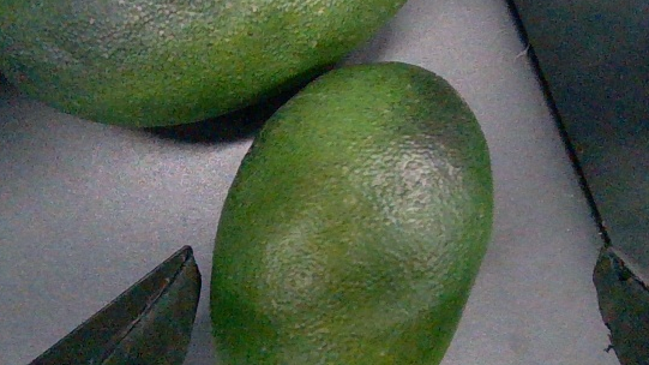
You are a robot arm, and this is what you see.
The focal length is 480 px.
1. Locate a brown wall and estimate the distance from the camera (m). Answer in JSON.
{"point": null, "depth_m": null}
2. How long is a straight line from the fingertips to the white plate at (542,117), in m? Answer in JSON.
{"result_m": null}
